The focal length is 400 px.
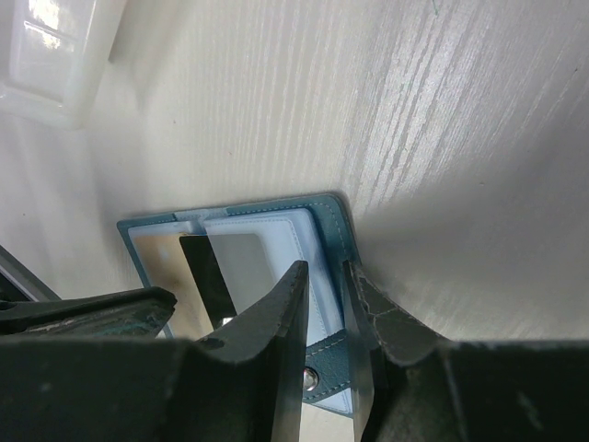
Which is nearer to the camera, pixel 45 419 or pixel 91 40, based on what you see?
pixel 45 419

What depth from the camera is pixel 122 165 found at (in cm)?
22.5

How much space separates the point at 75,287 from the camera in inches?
13.55

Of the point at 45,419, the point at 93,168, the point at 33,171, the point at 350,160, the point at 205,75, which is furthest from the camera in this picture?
the point at 33,171

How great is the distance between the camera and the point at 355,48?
4.73 inches

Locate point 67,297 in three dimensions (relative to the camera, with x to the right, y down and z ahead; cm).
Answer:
(-19.8, 6.8, 36.7)

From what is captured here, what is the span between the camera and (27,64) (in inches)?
6.12

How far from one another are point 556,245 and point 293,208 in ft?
0.29

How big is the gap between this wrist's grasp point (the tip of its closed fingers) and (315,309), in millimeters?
24

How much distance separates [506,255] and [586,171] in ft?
0.11

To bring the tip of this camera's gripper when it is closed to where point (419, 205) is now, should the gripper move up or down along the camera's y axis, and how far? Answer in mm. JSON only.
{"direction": "up", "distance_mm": 22}

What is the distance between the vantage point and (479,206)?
115 mm

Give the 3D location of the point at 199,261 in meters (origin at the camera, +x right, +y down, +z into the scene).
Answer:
(-0.046, 0.020, 0.198)

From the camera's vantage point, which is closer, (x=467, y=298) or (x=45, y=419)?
(x=45, y=419)

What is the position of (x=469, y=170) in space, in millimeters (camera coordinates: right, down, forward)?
(52, -15, 113)

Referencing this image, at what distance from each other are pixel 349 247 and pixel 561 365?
116 mm

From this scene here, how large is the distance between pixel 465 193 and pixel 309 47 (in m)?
0.07

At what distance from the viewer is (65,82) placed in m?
0.16

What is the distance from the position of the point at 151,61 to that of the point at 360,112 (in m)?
0.10

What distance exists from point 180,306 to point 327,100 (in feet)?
0.48

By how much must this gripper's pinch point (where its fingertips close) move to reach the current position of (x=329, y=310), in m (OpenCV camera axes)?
(0.003, 0.019, 0.011)

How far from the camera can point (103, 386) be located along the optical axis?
33mm

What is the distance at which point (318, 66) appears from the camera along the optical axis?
0.426 feet

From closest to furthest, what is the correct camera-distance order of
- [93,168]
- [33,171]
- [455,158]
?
1. [455,158]
2. [93,168]
3. [33,171]

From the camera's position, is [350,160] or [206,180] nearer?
[350,160]

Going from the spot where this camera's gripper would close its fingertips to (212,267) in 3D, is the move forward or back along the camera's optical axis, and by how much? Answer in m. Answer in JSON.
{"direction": "forward", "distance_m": 0.045}

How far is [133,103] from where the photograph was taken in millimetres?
198
